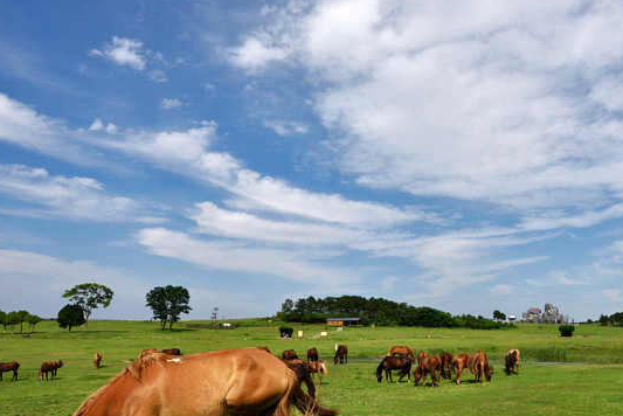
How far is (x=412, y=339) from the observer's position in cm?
7068

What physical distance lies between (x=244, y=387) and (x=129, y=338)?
79.0m

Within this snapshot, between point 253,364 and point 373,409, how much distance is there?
959cm

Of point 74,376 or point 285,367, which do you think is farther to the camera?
point 74,376

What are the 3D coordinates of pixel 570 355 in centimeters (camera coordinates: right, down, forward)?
(2548, 1475, 3864)

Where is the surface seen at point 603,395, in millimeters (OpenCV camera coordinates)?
(11184, 7275, 14721)

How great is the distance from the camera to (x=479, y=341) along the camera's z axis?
6139 cm

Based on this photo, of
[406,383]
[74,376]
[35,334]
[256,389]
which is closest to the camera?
[256,389]

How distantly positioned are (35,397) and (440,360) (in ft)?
63.8

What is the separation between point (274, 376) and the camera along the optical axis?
7882 mm

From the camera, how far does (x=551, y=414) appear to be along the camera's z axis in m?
12.3

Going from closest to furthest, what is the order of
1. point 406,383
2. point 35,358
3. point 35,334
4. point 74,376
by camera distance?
point 406,383 < point 74,376 < point 35,358 < point 35,334

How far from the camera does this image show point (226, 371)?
25.9ft

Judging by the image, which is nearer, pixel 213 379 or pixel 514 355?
pixel 213 379

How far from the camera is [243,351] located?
847cm

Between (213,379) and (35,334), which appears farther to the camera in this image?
(35,334)

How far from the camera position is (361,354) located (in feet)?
163

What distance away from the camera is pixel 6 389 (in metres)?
25.5

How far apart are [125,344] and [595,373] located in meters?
59.8

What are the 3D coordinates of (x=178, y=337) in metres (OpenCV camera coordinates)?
(-20.94, 22.36, 77.68)

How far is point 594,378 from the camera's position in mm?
20507

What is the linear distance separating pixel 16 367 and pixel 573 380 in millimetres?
32361

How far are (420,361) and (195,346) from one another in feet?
137
